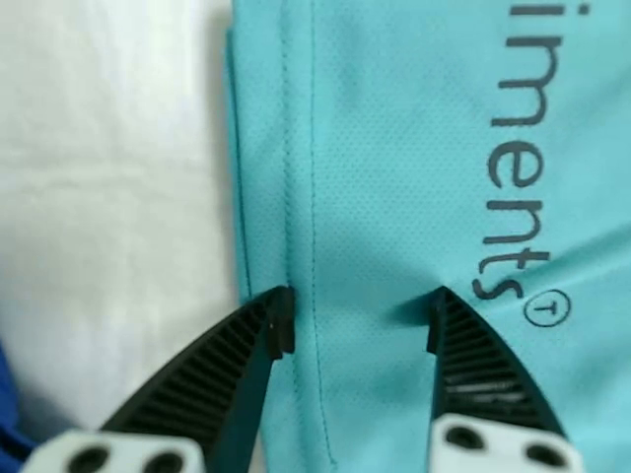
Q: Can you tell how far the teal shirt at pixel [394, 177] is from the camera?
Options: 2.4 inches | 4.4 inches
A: 4.4 inches
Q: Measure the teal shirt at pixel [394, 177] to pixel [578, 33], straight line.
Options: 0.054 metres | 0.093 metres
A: 0.054 metres
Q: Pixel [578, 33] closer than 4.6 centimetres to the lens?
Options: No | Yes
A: No
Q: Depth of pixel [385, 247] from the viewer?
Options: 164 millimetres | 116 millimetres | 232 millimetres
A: 116 millimetres
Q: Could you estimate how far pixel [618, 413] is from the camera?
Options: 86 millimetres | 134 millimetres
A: 134 millimetres
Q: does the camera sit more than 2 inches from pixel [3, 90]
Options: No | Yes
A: Yes
